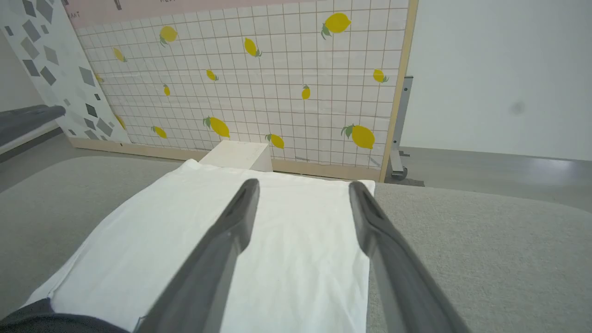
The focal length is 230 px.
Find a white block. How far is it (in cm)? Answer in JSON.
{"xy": [241, 155], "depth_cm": 89.4}
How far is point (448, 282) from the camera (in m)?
0.22
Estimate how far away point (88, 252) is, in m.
0.27
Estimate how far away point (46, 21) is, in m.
0.90
